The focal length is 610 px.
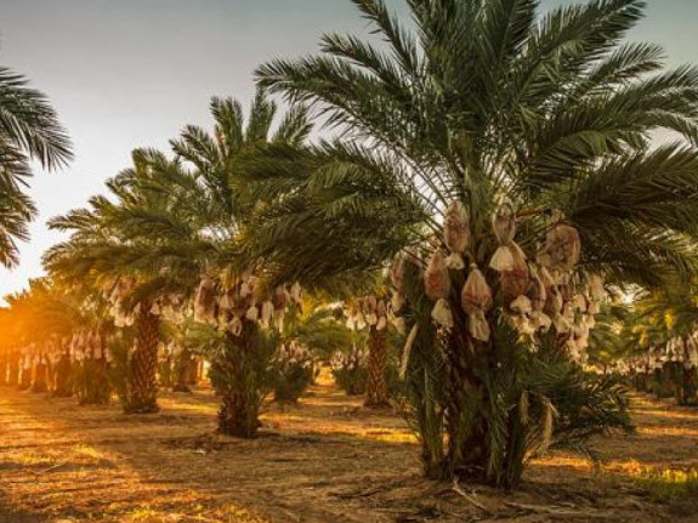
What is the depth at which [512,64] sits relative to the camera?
751 centimetres

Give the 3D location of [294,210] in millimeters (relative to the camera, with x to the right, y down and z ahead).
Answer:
(-737, -688, 8186)

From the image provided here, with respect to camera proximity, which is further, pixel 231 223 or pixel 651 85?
pixel 231 223

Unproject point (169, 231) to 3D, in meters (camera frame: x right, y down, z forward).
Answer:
(-3.95, -0.67, 13.34)

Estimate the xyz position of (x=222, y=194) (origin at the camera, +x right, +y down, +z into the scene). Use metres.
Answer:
(-2.73, -1.44, 13.10)

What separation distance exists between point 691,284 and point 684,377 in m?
20.4

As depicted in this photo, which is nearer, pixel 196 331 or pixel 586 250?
pixel 586 250

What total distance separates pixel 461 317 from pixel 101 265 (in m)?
11.1

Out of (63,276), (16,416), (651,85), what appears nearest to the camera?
(651,85)

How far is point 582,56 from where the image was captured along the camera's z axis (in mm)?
7670

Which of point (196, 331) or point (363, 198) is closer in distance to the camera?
point (363, 198)

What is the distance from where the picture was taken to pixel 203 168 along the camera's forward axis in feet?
43.0

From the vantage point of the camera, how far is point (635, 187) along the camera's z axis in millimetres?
6678

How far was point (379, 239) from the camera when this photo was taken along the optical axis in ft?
26.3

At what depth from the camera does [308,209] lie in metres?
7.87

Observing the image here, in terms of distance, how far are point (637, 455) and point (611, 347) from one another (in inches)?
1345

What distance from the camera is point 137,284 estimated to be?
54.7ft

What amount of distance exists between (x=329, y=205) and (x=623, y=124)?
367 centimetres

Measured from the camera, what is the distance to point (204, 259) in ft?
43.3

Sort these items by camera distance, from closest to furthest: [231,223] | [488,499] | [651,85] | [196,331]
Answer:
[488,499]
[651,85]
[231,223]
[196,331]

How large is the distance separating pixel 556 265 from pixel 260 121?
8463 mm

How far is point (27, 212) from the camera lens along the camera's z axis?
36.8 ft

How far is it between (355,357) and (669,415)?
19045mm
